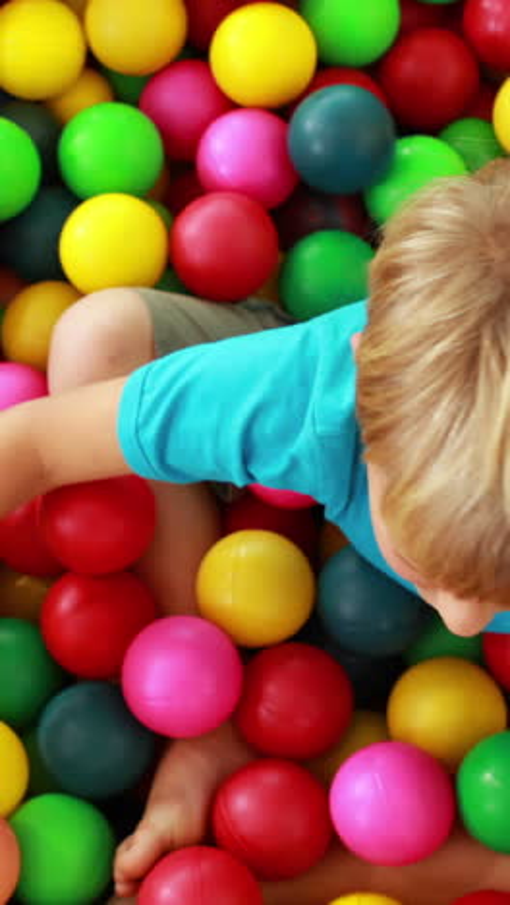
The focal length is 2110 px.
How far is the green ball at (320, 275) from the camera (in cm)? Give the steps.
Edges: (279, 276), (368, 276)
Real size ≈ 5.4 cm
Size in the image = 368 - 279 = 89 px
Depth = focal length × real size / size in the image = 2110 × 5.4 / 89 = 128.0 cm
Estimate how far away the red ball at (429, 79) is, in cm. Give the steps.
Edges: (430, 27), (429, 131)
Real size ≈ 6.7 cm
Size in the image = √((430 - 429)² + (131 - 27)²) = 104 px
Depth = focal length × real size / size in the image = 2110 × 6.7 / 104 = 135.9 cm
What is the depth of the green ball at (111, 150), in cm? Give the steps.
Edges: (57, 151), (164, 152)
Real size ≈ 6.7 cm
Size in the image = √((164 - 57)² + (152 - 151)²) = 107 px
Depth = focal length × real size / size in the image = 2110 × 6.7 / 107 = 132.1 cm
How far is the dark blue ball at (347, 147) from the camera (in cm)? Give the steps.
Edges: (341, 84), (341, 195)
Real size ≈ 6.8 cm
Size in the image = 195 - 84 = 111 px
Depth = focal length × real size / size in the image = 2110 × 6.8 / 111 = 129.3 cm
